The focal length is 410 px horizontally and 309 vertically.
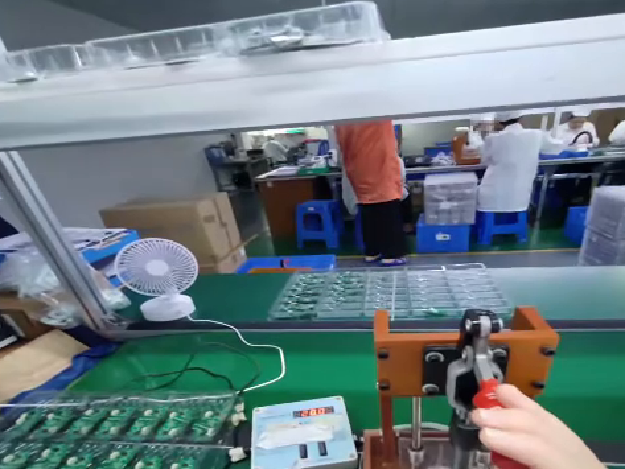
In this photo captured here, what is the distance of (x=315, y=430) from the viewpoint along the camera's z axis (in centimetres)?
43.4

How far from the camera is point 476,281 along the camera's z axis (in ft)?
3.162

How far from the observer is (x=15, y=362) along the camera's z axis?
2.617 feet

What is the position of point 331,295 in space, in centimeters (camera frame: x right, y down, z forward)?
(4.4, 18.8, 94.3)

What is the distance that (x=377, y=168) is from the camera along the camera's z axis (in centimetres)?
277.2

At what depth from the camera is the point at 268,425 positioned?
1.478ft

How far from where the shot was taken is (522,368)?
263mm

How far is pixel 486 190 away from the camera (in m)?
3.493

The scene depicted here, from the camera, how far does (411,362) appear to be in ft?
0.892

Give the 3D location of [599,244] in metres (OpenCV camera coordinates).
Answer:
(1.504, 0.066, 2.137)

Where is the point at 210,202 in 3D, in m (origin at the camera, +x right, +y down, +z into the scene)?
(-0.551, -0.210, 2.440)

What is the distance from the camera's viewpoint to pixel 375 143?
2.664 meters
